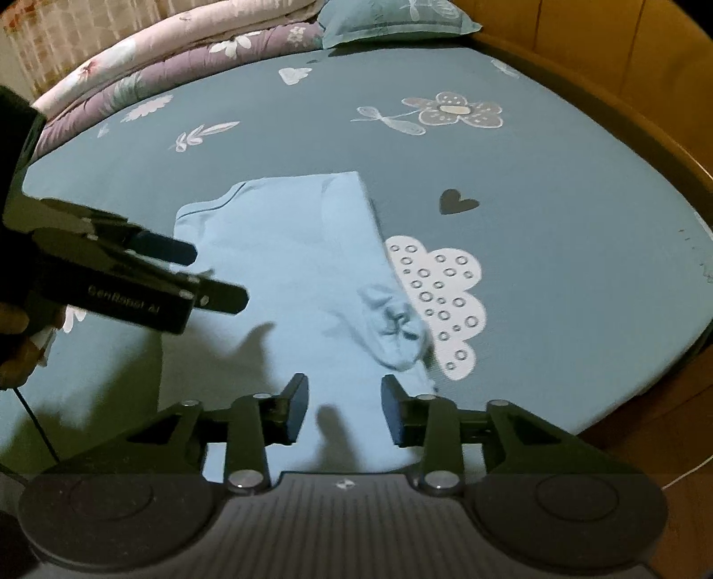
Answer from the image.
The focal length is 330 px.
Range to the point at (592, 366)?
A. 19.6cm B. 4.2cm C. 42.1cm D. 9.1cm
A.

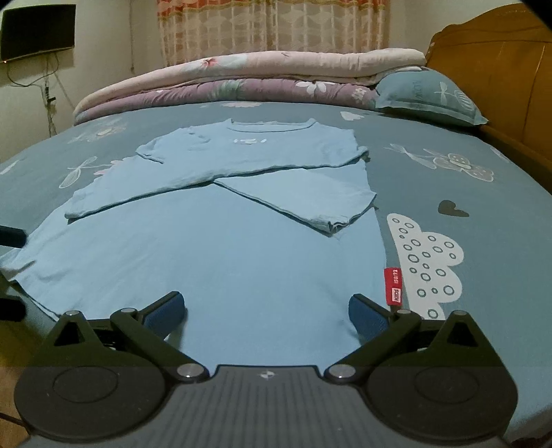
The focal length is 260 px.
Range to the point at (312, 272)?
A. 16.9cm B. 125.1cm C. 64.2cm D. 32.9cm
A.

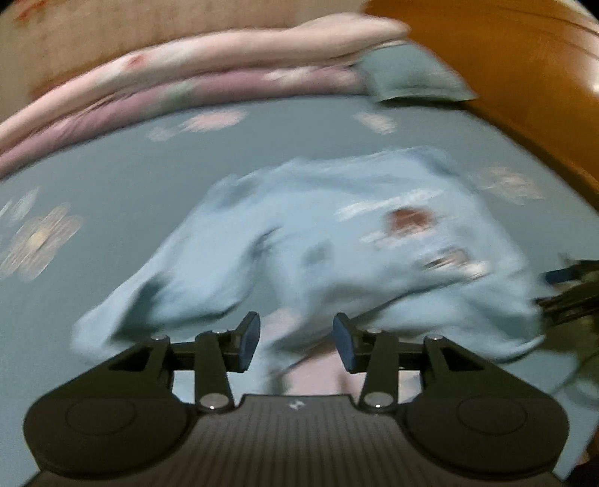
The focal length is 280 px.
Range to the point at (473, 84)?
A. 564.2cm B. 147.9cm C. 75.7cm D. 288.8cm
C.

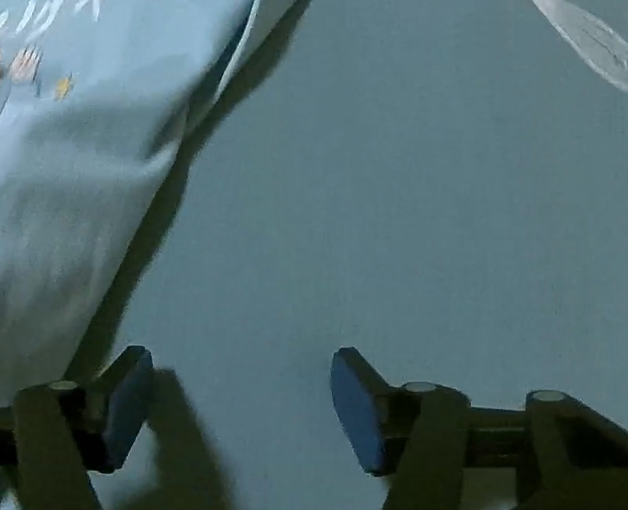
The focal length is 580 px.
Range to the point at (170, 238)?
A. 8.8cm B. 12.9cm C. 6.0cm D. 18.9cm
D.

